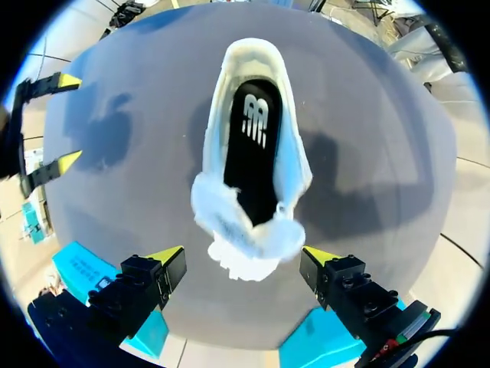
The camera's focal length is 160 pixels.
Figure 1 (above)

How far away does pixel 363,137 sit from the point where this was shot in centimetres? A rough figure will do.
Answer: roughly 20 cm
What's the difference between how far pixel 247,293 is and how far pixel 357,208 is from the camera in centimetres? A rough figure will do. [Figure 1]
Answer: roughly 5 cm
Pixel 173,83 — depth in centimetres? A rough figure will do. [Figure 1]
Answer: roughly 20 cm
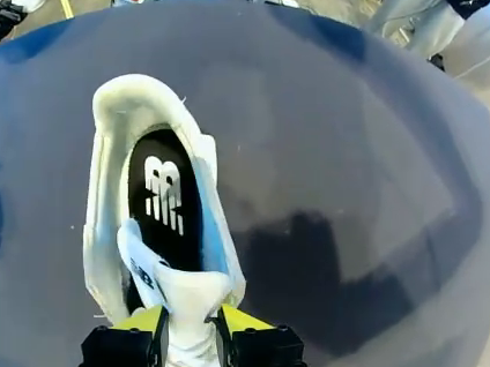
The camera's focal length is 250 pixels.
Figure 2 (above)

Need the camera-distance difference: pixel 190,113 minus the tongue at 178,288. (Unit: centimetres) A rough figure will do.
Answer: roughly 13 cm
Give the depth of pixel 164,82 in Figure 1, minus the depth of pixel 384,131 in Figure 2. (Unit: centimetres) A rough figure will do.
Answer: -7 cm
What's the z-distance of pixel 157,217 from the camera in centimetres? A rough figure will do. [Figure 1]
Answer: roughly 25 cm
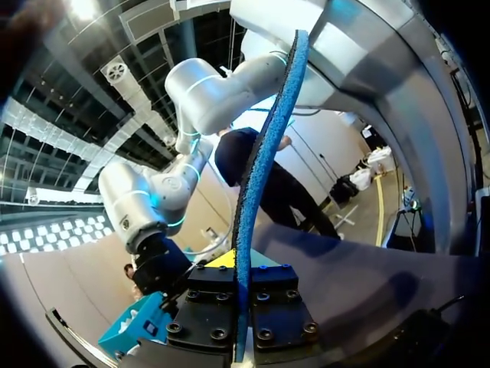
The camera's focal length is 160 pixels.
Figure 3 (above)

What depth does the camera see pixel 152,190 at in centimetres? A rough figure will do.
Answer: roughly 30 cm
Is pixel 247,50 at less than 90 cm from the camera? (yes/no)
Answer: yes
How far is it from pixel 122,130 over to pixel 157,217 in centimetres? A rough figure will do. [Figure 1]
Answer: roughly 17 cm
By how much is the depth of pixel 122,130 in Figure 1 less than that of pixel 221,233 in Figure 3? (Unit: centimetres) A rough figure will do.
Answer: 195 cm
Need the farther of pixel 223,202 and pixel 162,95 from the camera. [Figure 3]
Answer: pixel 162,95
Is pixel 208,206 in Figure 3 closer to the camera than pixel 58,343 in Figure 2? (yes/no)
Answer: no
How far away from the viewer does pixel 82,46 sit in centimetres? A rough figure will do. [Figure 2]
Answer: roughly 22 cm
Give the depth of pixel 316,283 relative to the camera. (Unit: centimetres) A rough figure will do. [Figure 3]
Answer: roughly 26 cm
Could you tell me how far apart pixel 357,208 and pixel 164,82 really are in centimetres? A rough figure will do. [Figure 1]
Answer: roughly 39 cm
